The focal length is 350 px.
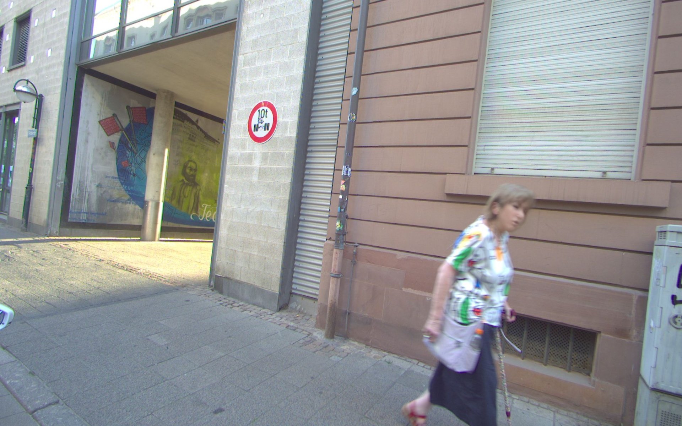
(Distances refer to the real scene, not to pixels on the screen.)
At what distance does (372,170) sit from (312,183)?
107cm

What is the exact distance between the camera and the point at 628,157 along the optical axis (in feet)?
9.77

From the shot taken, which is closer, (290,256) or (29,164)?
(290,256)

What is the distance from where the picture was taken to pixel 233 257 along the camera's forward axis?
511cm

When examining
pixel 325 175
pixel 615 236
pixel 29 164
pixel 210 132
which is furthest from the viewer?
pixel 210 132

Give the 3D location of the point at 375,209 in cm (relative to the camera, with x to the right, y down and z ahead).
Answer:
(37, -14, 391)

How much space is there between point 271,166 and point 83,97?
24.3 feet

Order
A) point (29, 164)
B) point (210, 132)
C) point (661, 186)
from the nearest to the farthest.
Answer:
point (661, 186) → point (29, 164) → point (210, 132)

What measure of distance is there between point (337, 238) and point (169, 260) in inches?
213

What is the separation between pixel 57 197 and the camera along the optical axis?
8678 mm

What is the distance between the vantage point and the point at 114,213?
986cm

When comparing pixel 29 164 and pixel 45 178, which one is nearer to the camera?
pixel 45 178

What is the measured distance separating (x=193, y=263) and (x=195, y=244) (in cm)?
363

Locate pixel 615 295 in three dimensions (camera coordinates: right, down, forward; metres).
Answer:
(2.13, 0.55, 2.74)

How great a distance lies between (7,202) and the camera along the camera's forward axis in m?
11.1

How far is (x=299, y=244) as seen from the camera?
15.7 ft

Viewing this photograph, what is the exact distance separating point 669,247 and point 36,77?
13303mm

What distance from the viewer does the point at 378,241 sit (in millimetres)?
3867

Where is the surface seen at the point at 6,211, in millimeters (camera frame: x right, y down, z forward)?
(-10441, -335, 10890)

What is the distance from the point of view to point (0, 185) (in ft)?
36.2

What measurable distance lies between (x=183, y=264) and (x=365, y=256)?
197 inches

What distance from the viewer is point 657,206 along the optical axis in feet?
8.58
